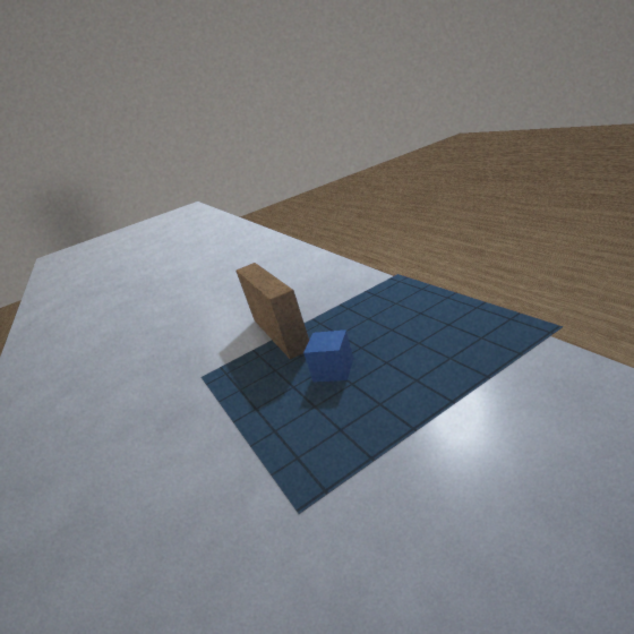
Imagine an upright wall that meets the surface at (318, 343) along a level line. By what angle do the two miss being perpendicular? 0 degrees
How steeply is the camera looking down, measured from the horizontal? 27 degrees
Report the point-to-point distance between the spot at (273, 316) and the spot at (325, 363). 3.6 inches
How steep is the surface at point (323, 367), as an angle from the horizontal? 90 degrees
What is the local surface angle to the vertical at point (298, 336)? 0 degrees
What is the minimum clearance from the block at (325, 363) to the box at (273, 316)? 1.2 inches
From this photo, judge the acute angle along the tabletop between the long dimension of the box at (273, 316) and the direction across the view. 64 degrees
